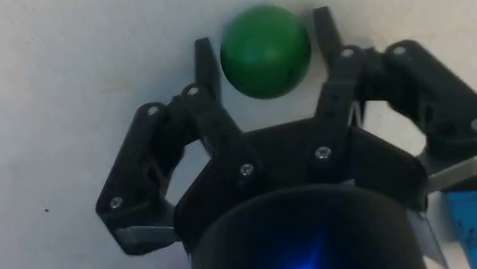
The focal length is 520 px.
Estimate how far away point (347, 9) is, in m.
0.257
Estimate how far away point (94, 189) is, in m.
0.339
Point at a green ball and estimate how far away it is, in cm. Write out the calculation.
Location: (264, 52)
Endpoints: (265, 5), (265, 99)
Size in pixels = 99 - 5 = 94 px
True size ≈ 4.4 cm
Distance from the camera = focal length · true size / size in pixels = 520 · 4.4 / 94 = 24.3 cm
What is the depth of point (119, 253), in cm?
37.2
